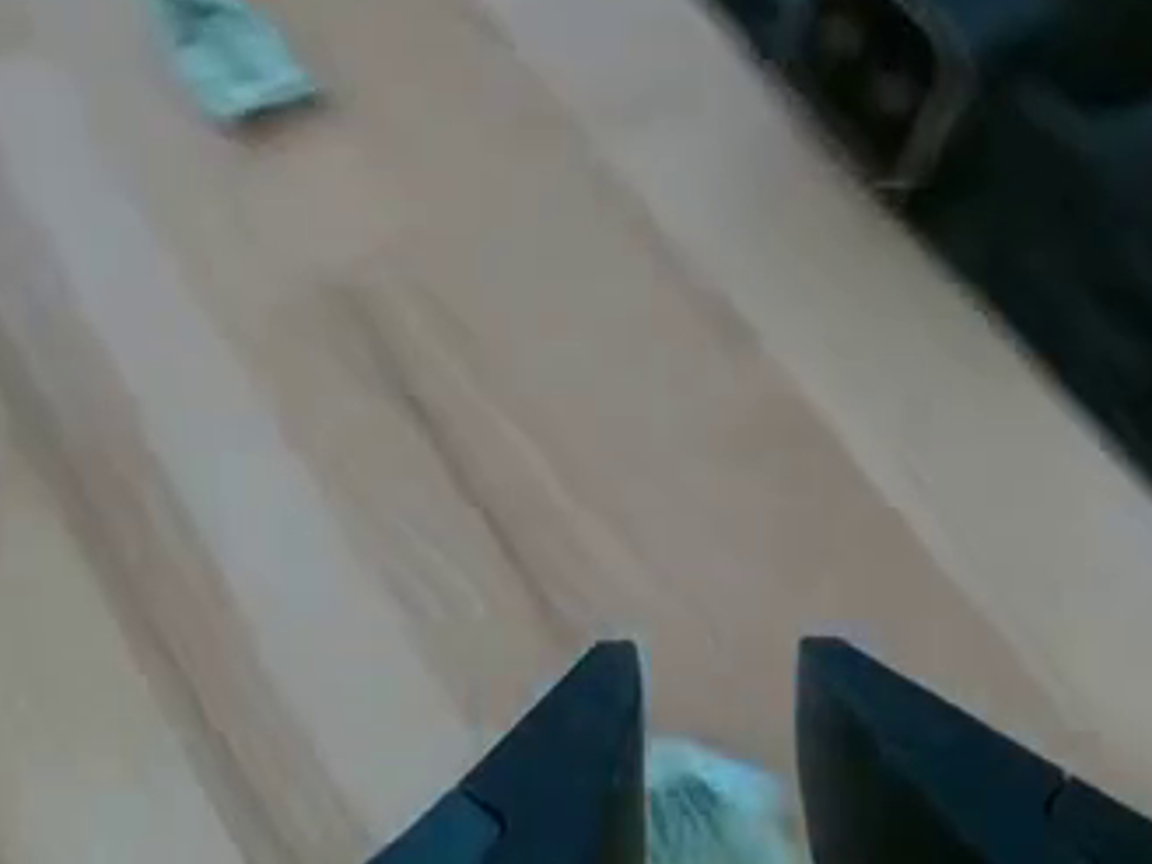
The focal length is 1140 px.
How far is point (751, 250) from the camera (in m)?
0.248
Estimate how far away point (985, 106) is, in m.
0.211
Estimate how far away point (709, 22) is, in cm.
27.0
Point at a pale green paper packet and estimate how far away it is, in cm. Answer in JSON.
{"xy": [232, 61], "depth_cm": 26.2}
